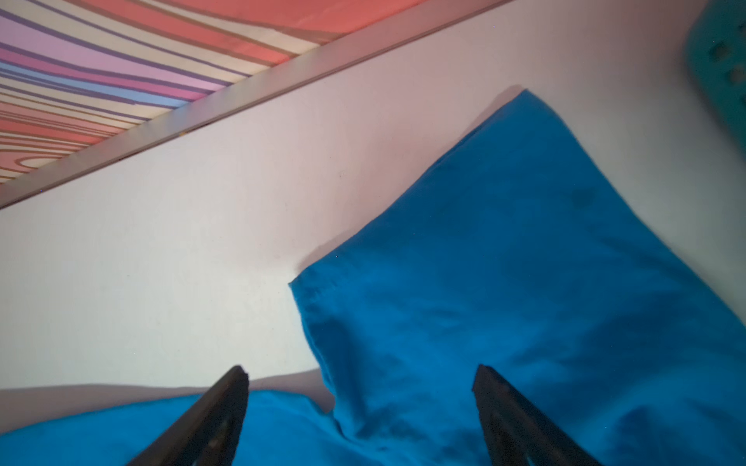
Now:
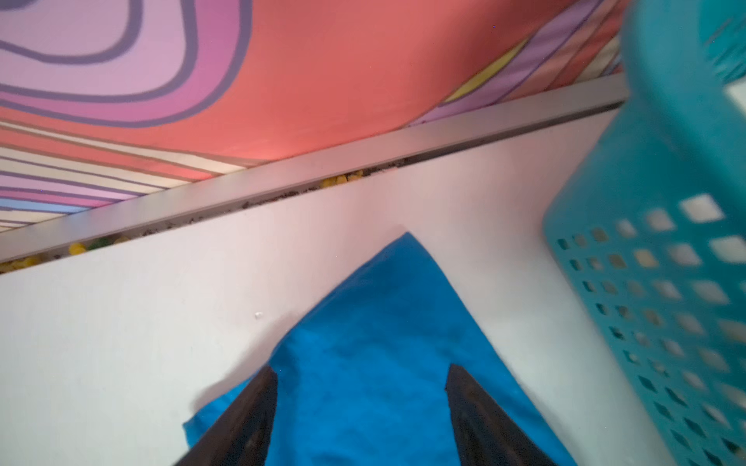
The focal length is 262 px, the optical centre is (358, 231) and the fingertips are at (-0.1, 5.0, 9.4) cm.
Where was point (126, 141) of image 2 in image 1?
[217, 12]
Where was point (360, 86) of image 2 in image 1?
out of view
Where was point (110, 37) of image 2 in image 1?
out of view
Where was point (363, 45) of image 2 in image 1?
out of view
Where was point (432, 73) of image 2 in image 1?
out of view
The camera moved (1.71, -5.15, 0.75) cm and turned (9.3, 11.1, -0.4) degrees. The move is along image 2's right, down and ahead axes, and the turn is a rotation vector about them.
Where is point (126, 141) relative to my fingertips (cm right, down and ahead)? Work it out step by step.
Same point in image 1: (217, 12)
Lens distortion: small
Corrected for the turn = (217, 12) rotated by (-9.3, -11.1, 0.4) degrees = (167, 54)
Disparity in y = 54 - 141 = -87 px
Pixels from centre = 54 - 231 = -177 px
Depth = (focal length * move down - pixels from centre * move ahead) / disparity = (262 * (-5.15) - (-177) * 0.75) / (-87) = (-1349.3 - (-132.75)) / (-87) = -1216.55 / (-87) = 14.0 cm
Right of the camera ≈ -12.4 cm
Down from the camera ≈ -4.6 cm
Offset = (right, down, depth) - fingertips = (-12.4, -4.6, 14.0) - (-0.1, 5.0, 9.4) = (-12.3, -9.6, 4.6) cm
Between the fingers? no
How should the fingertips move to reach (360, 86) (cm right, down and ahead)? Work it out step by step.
Same point in image 1: out of view, so can't triangulate
Depth by eye ≈ 15.3 cm
Right of the camera ≈ 0.1 cm
Down from the camera ≈ -8.0 cm
Offset = (right, down, depth) - fingertips = (0.1, -8.0, 15.3) - (-0.1, 5.0, 9.4) = (0.2, -13.0, 5.9) cm
Between the fingers? no
